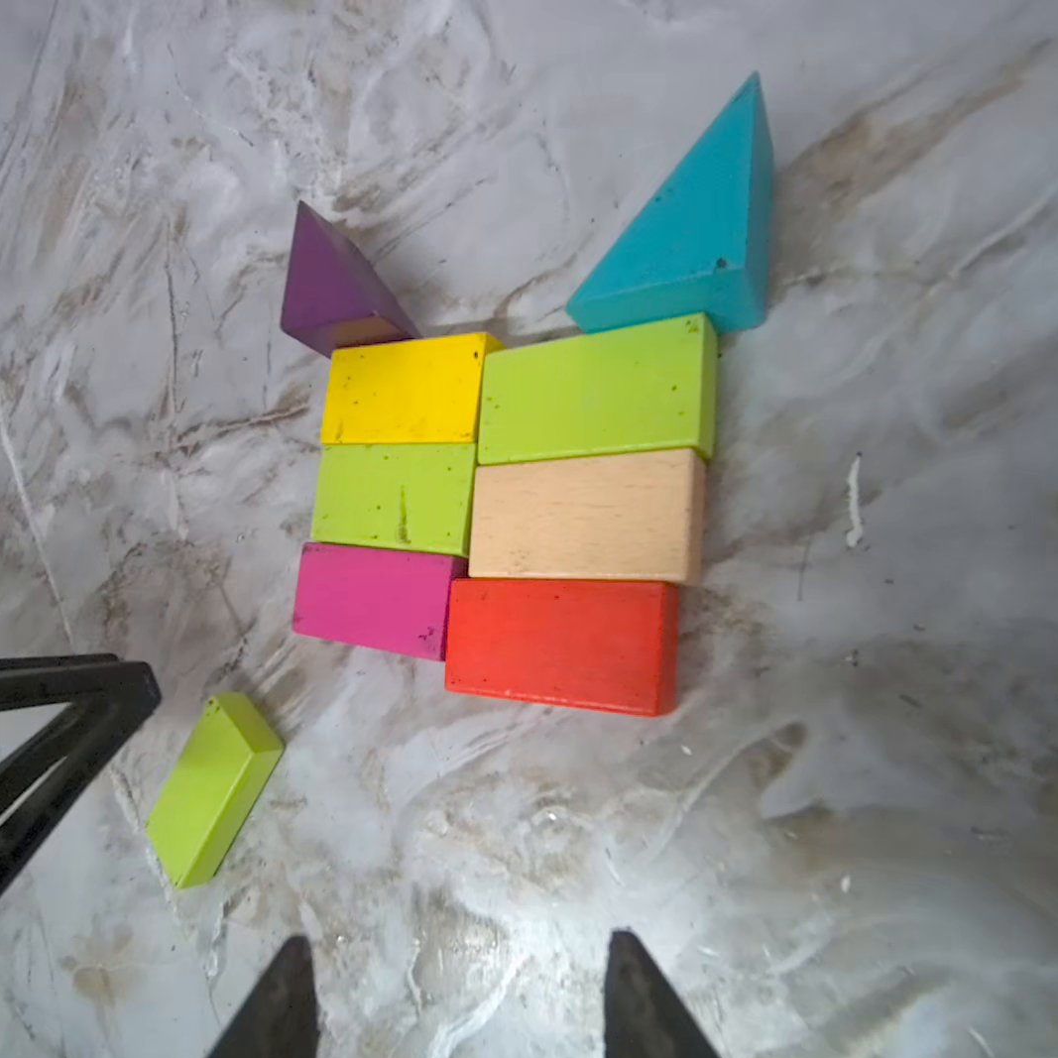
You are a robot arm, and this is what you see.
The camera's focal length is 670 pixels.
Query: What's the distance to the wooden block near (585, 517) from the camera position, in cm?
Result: 16.7
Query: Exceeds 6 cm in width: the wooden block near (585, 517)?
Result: No.
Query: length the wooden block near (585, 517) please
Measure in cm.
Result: 6.0
